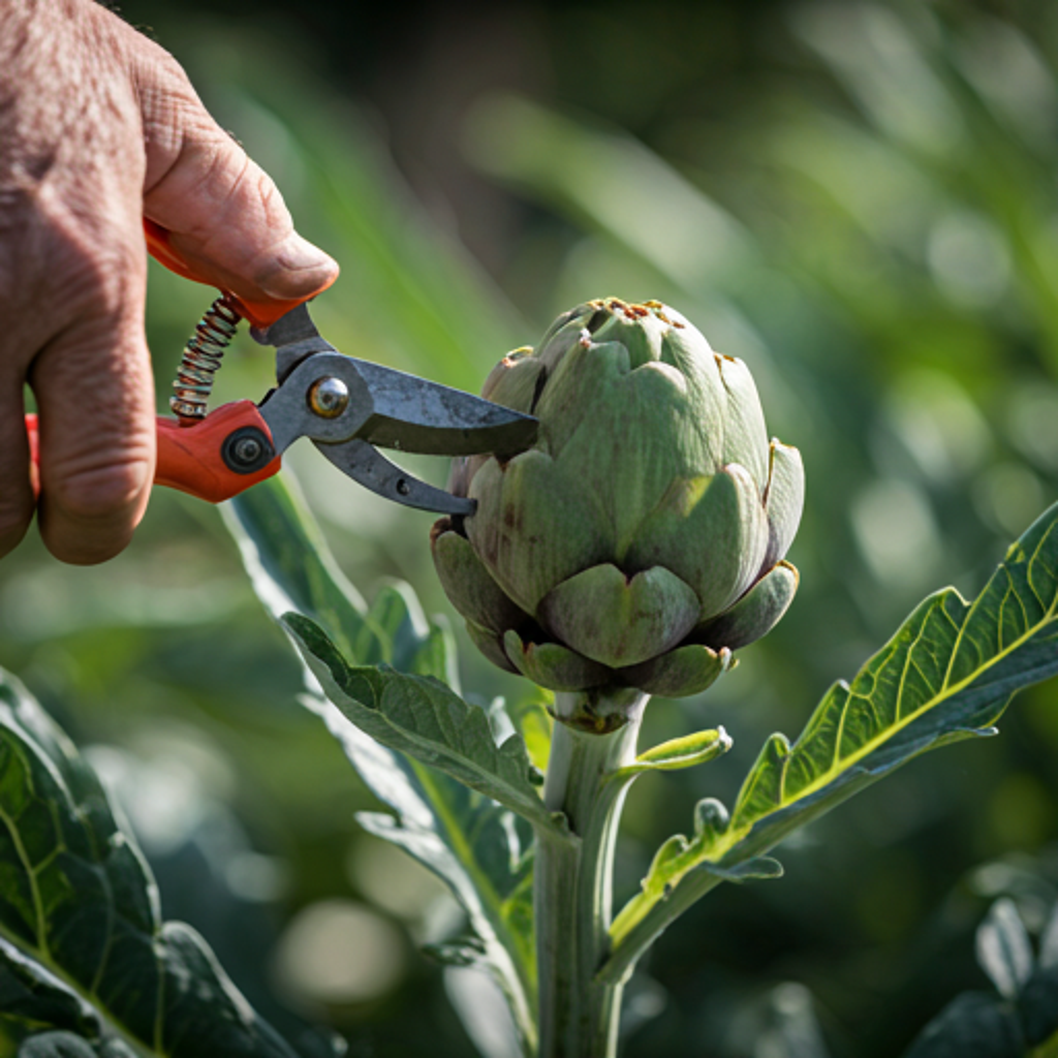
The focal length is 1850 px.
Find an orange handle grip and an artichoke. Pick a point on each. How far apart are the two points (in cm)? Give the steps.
Orange handle grip: pixel (195, 453), depth ≈ 49.8 cm
Artichoke: pixel (627, 509), depth ≈ 45.9 cm
Gap across the image ≈ 11.5 cm
Depth gap = 49.8 − 45.9 = 3.9 cm
Distance = √(gap across the image² + depth gap²) = √(11.5² + 3.9²) = 12.1 cm
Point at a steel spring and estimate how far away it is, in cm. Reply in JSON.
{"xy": [203, 358], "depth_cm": 49.3}
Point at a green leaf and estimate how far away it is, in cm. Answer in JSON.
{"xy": [399, 778], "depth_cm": 55.5}
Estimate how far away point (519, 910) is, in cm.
55.0
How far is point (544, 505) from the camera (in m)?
0.461
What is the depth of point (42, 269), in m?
0.435
